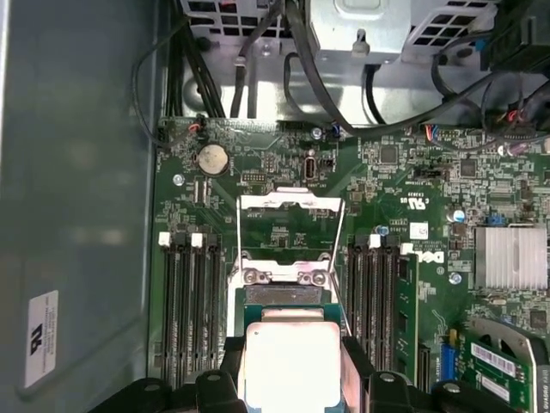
Of point (125, 300) and point (216, 391), the camera is closer to point (216, 391).
In this image, the depth of point (313, 108) is roughly 25.4 centimeters.
In camera coordinates, point (118, 339) has a depth of 18.7 centimeters.
The range from the camera to point (185, 194) is 23.4 centimeters.
Looking at point (28, 172) and point (166, 290), the one further back is point (166, 290).
The Euclidean distance from point (313, 108) to point (118, 339) measures 19.8 centimeters.
Straight-line distance, point (125, 300) to point (166, 290): 3.4 centimeters.
